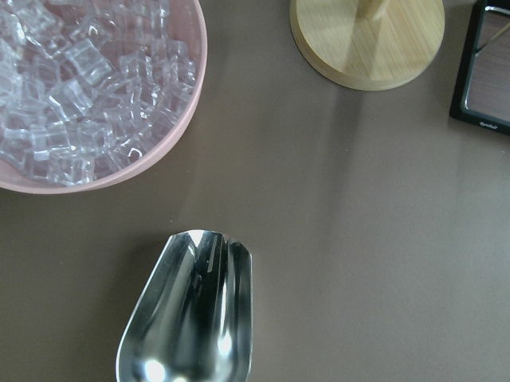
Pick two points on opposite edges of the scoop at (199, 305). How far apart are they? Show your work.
Physical span ≈ 9.2 cm
Opposite edges: (135, 305), (252, 305)
Span in pixels = 252 - 135 = 117 px
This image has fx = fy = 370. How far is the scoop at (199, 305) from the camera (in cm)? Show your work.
Depth = focal length * physical span / span in pixels = 370 * 9.2 / 117 = 29.1 cm
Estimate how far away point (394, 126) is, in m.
0.346
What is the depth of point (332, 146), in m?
0.341
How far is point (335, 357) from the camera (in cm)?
30.8
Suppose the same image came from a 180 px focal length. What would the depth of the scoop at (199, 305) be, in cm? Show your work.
Depth = focal length * physical span / span in pixels = 180 * 9.2 / 117 = 14.2 cm
